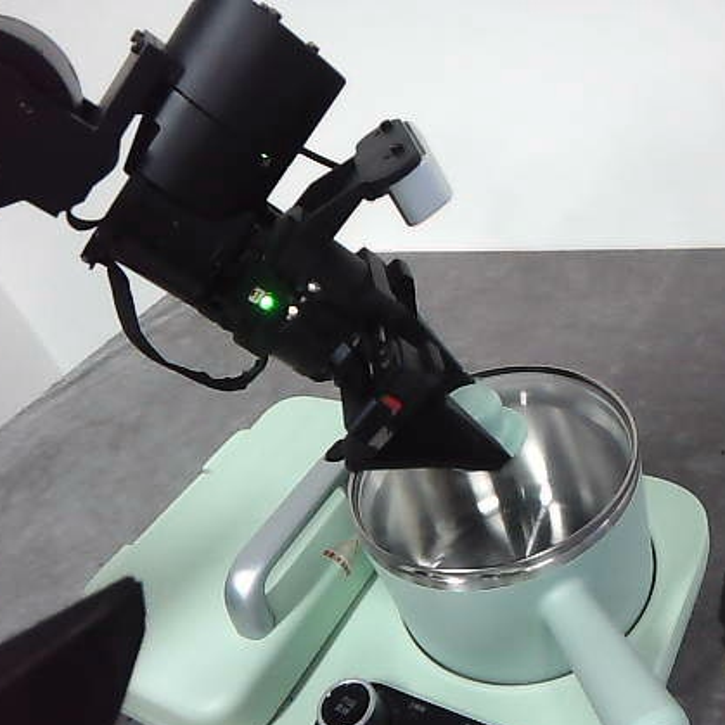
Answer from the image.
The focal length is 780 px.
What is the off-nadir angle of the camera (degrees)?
59 degrees
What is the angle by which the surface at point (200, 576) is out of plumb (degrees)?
88 degrees
